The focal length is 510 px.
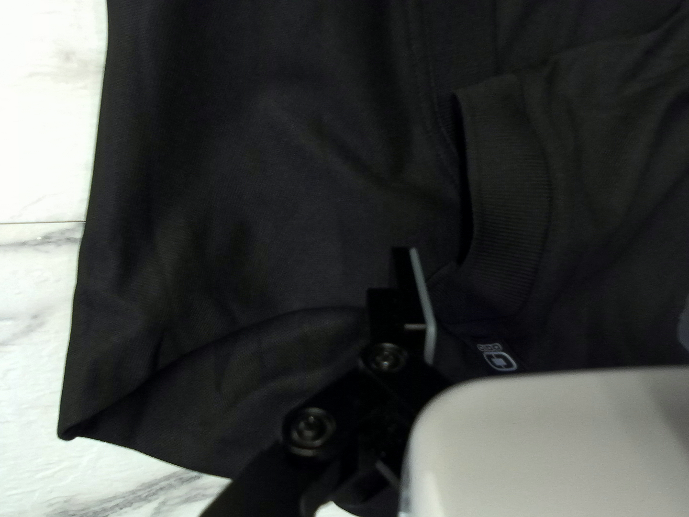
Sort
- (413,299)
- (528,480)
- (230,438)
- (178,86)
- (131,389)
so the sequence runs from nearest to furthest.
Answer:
1. (528,480)
2. (413,299)
3. (178,86)
4. (131,389)
5. (230,438)

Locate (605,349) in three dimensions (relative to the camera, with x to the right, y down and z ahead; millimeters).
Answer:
(127, 44, 244)

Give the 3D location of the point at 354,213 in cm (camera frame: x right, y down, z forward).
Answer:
(0.4, -1.7, 19.0)

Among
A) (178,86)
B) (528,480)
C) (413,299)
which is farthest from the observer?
(178,86)

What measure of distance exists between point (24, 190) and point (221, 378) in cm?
10.2

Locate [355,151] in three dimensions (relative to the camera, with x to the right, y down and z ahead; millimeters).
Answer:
(4, -39, 183)

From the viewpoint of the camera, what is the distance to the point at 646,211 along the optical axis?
0.22m

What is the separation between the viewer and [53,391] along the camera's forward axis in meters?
0.21

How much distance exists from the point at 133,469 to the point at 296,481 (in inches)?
7.01

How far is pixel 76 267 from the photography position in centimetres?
18.1

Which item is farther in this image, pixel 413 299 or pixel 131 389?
pixel 131 389

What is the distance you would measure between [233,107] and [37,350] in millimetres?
122

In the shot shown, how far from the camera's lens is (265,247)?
0.20 metres

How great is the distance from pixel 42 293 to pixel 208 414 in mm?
80

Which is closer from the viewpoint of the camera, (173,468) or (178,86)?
(178,86)

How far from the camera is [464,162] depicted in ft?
0.66

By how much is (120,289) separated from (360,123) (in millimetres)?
103

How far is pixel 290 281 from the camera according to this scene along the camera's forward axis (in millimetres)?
208

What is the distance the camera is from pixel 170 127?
169 millimetres

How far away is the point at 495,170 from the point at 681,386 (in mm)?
115

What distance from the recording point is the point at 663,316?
25.4 centimetres

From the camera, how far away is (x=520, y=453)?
0.07 meters

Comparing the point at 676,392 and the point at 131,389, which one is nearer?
the point at 676,392
